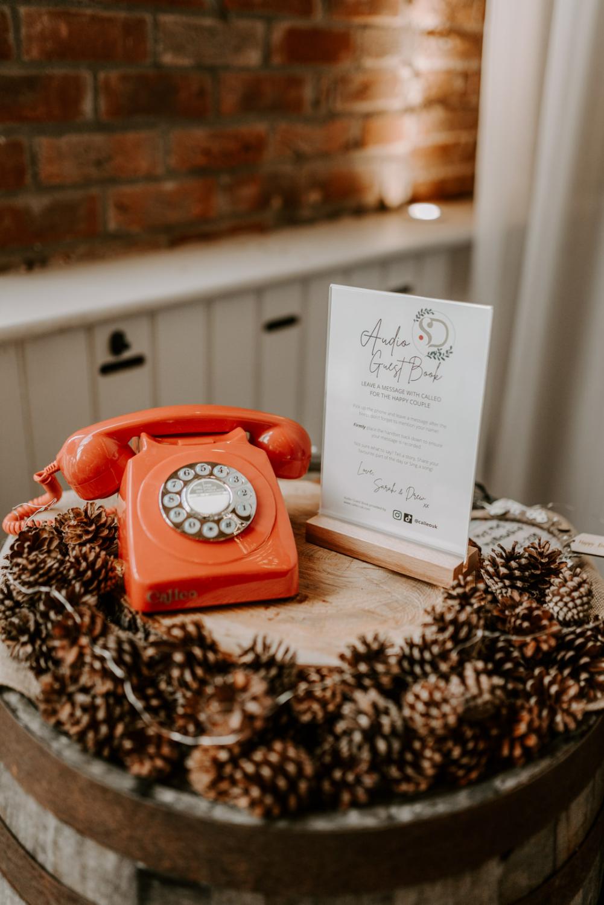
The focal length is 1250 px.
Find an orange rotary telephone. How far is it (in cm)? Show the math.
Pixel: (190, 501)
Opposite edges: (52, 463), (291, 530)
Apparent size = sqrt((291 - 52)**2 + (530 - 463)**2) = 248 px
Real size ~ 19.8 cm
Distance from the camera = focal length * real size / apparent size = 1250 * 19.8 / 248 = 99.8 cm
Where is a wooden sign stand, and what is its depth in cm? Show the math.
Pixel: (391, 550)
Opposite edges: (306, 528), (475, 570)
Apparent size = sqrt((475 - 306)**2 + (570 - 528)**2) = 174 px
Real size ~ 14.2 cm
Distance from the camera = focal length * real size / apparent size = 1250 * 14.2 / 174 = 102.0 cm
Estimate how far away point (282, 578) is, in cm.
96.4
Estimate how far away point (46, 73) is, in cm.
138.6
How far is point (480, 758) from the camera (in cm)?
83.6
